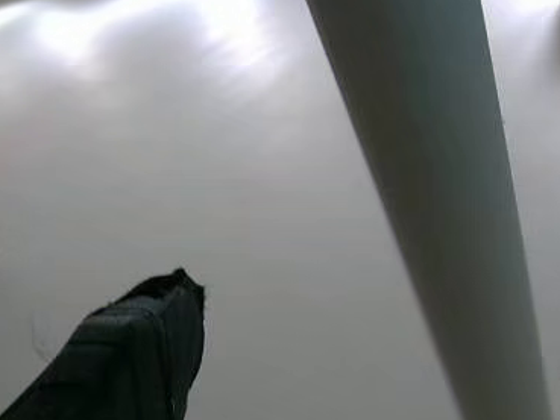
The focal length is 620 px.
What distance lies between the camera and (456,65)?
8.1cm

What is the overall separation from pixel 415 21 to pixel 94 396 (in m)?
0.058

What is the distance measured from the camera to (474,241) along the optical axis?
96 millimetres

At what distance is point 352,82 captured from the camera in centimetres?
8.4

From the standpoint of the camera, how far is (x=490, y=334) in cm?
10.5

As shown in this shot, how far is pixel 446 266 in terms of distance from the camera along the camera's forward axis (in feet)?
0.323

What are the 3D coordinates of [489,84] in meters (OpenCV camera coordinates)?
(0.030, -0.018, 0.085)

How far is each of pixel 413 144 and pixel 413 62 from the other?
0.012 meters

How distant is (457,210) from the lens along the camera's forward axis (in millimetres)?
92

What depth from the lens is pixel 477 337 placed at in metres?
0.106

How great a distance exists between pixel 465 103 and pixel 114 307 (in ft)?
0.189

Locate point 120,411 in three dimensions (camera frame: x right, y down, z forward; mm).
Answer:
(-18, 24, 74)

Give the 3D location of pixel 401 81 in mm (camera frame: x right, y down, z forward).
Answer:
(16, -17, 81)

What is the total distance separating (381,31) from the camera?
7.8 cm

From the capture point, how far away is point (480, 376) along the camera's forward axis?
0.367 ft
